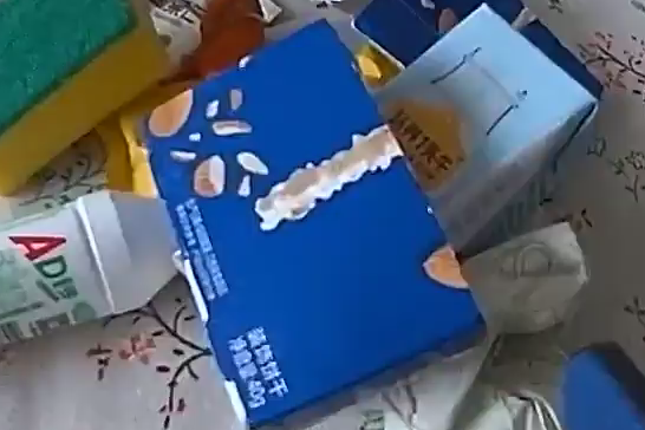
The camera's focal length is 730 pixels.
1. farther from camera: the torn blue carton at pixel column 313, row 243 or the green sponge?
the green sponge
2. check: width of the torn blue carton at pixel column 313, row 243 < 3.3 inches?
yes
